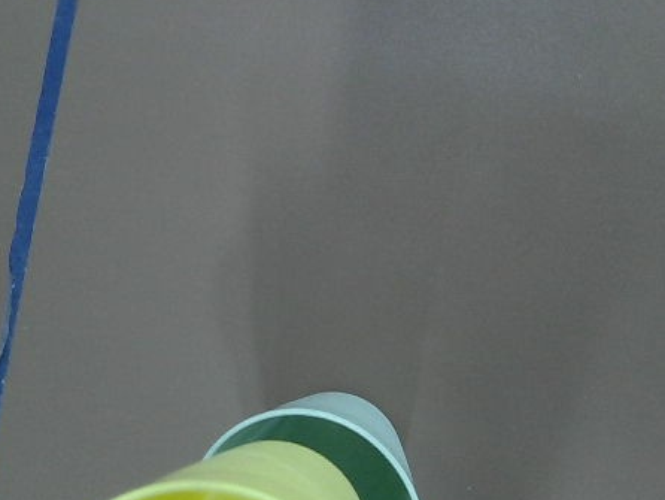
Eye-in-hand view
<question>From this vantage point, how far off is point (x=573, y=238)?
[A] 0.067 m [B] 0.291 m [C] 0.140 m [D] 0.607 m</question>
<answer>B</answer>
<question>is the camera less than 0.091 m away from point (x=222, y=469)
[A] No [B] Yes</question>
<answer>A</answer>
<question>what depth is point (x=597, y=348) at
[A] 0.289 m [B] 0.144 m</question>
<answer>A</answer>
